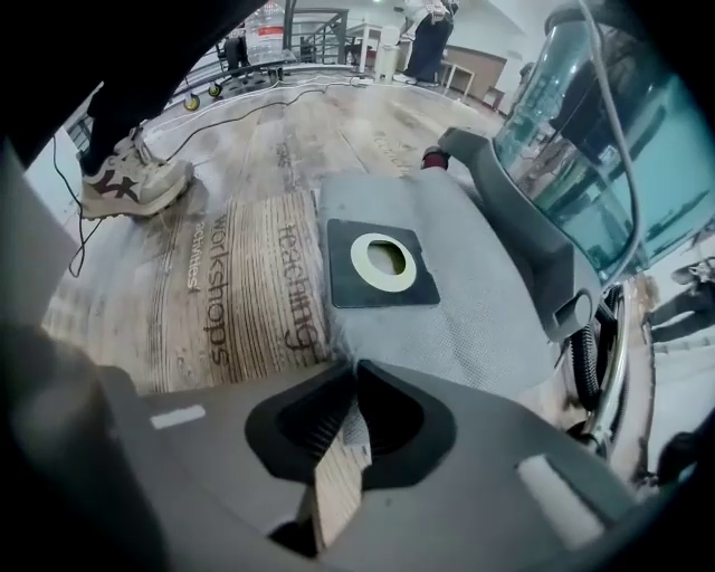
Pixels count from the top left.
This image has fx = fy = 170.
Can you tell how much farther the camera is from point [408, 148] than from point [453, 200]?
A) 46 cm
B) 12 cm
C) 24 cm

B

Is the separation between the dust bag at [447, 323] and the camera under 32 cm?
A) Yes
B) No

A

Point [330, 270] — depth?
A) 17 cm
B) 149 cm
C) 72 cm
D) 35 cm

A

